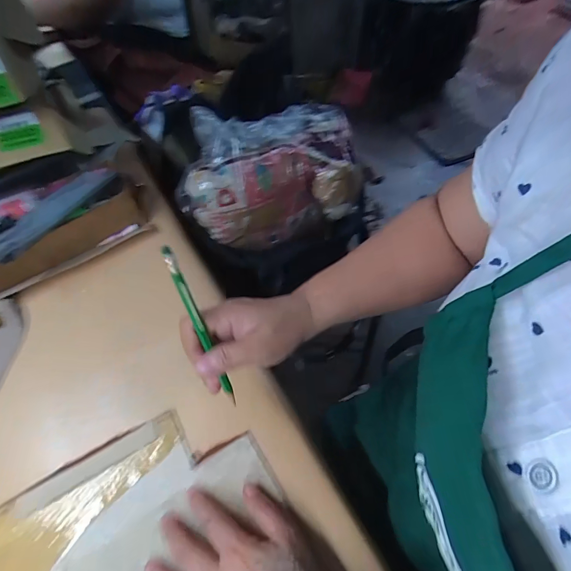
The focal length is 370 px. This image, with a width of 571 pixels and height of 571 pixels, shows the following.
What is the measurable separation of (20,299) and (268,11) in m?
2.12

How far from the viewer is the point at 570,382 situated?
183 mm

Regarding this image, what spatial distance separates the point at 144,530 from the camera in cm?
31.8

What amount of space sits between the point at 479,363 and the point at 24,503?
15.14 inches

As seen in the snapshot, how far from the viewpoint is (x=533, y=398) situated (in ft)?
0.64

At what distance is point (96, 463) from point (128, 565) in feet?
0.29

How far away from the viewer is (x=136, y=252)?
47.6 centimetres

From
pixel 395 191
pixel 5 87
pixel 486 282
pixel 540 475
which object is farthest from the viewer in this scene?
pixel 395 191

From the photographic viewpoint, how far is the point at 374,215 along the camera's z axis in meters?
1.60

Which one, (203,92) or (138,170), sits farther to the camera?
(203,92)

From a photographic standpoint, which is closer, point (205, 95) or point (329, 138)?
point (329, 138)

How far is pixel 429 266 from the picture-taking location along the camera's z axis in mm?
339

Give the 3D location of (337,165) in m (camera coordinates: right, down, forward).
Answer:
(0.074, -0.175, 0.540)

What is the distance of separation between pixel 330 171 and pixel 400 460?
37.5 cm

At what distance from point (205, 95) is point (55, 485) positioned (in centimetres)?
61.9

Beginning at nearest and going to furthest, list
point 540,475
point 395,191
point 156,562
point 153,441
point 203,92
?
point 540,475 < point 156,562 < point 153,441 < point 203,92 < point 395,191

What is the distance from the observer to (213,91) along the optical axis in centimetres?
66.1

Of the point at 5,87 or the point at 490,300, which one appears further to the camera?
the point at 5,87

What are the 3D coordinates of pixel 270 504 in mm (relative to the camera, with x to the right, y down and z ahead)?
(-13, 176, 307)

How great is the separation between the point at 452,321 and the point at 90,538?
1.111ft

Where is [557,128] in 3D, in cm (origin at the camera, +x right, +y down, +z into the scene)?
(13.6, -7.9, 19.3)

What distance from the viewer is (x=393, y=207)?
1656 mm

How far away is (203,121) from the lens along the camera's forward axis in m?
0.51
